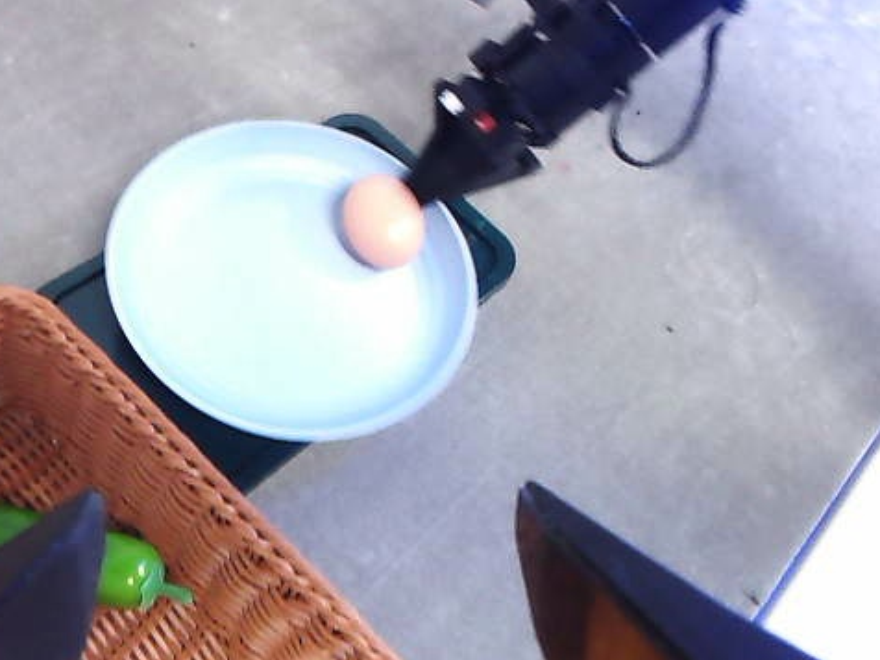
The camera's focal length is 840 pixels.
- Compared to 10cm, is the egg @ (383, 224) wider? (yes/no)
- no
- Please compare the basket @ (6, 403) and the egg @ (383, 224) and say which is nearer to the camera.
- The basket is closer to the camera.
